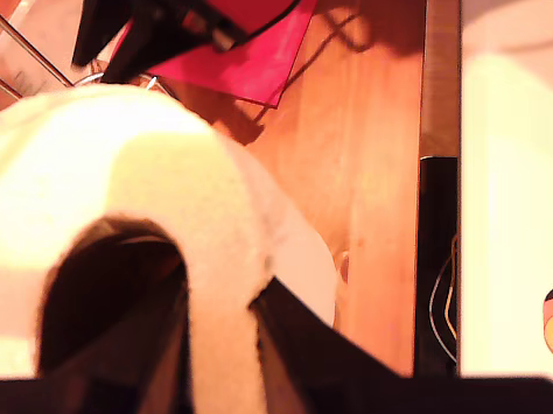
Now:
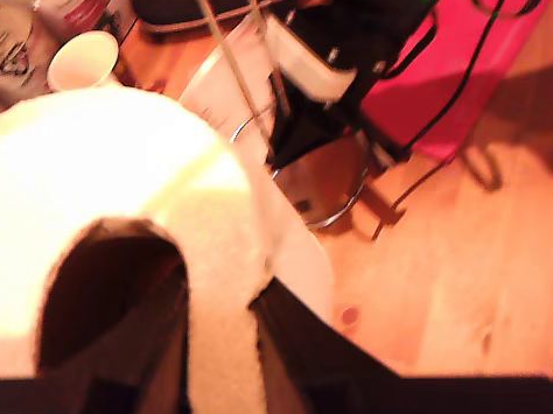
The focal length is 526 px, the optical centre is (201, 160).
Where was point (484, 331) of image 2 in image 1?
[342, 257]
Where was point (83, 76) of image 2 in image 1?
out of view
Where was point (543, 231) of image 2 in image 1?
[384, 140]
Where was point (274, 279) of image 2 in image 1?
on the gripper
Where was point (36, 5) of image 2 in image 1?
out of view
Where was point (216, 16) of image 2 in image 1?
out of view
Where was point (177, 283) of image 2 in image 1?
on the gripper
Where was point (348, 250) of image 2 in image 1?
hidden
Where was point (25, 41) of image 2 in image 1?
out of view
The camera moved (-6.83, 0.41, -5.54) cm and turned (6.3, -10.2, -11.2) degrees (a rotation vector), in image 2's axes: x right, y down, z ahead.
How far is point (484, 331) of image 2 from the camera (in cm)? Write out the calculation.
Match in image 1: (342, 257)
Lens distortion: small
Without the rotation = (342, 257) rotated by (-6.3, 10.2, 11.2) degrees = (424, 365)
Parallax in x = 424 - 484 = -60 px
Pixels from centre = 424 - 201 = 223 px
Depth = (focal length × move right - pixels from centre × move ahead) / parallax = (526 × (-6.83) - 223 × (-5.54)) / (-60) = (-3592.58 - (-1235.42)) / (-60) = -2357.16 / (-60) = 39.3 cm
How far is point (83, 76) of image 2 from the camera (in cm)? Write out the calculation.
Match in image 1: out of view, so can't triangulate
Estimated depth ≈ 56.8 cm
